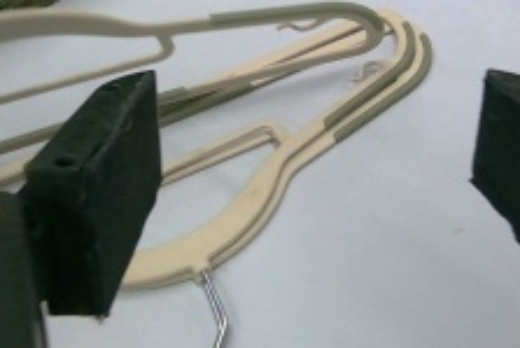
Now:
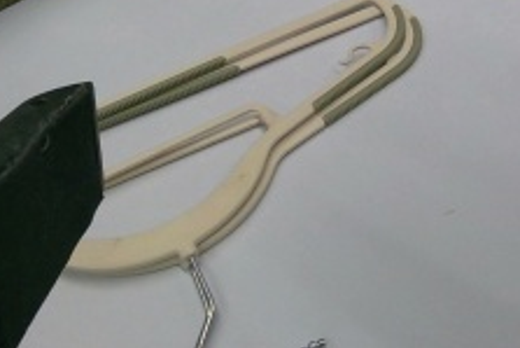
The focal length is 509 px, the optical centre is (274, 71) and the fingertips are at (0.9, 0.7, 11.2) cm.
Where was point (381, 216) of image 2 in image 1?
[391, 232]
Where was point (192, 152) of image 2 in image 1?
[203, 169]
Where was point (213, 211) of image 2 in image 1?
[226, 226]
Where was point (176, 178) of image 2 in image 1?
[188, 194]
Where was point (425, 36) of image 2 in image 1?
[435, 53]
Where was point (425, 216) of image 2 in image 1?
[434, 232]
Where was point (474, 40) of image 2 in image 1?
[483, 58]
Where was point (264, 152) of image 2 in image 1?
[276, 169]
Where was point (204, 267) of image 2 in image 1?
[217, 282]
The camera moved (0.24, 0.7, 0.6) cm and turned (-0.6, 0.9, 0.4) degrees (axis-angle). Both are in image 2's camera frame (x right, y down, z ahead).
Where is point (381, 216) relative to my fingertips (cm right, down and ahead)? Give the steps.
Match in image 1: (391, 232)
Lens distortion: small
With the camera's turn undone = (391, 232) rotated by (0.6, -0.9, -0.4) degrees = (383, 225)
Parallax in y = 225 - 216 = 9 px, too small to triangulate
Estimated depth ≈ 25.0 cm
Right of the camera = (x - centre x) * depth / focal length = (381 - 274) * 25.0 / 509 = 5.3 cm
Down from the camera = (y - centre y) * depth / focal length = (216 - 71) * 25.0 / 509 = 7.1 cm
From the fingertips = (right, down, depth) - fingertips = (5.3, 7.1, 25.0) - (0.9, 0.7, 11.2) = (4.4, 6.4, 13.8) cm
Would the fingertips close on that exact spot? no
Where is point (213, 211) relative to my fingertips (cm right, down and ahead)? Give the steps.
Match in image 1: (226, 226)
Lens distortion: small
With the camera's turn undone = (226, 226) rotated by (0.6, -0.9, -0.4) degrees = (219, 221)
Parallax in y = 221 - 211 = 10 px
Pixels from centre = 221 - 71 = 150 px
Depth = (focal length * move down - pixels from centre * move ahead) / parallax = (509 * 0.7 - 150 * 0.6) / 10 = (356.3 - 90) / 10 = 266.3 / 10 = 26.6 cm
Right of the camera = (x - centre x) * depth / focal length = (213 - 274) * 26.6 / 509 = -3.2 cm
Down from the camera = (y - centre y) * depth / focal length = (211 - 71) * 26.6 / 509 = 7.3 cm
From the fingertips = (right, down, depth) - fingertips = (-3.2, 7.3, 26.6) - (0.9, 0.7, 11.2) = (-4.1, 6.6, 15.4) cm
Would the fingertips close on that exact spot? no
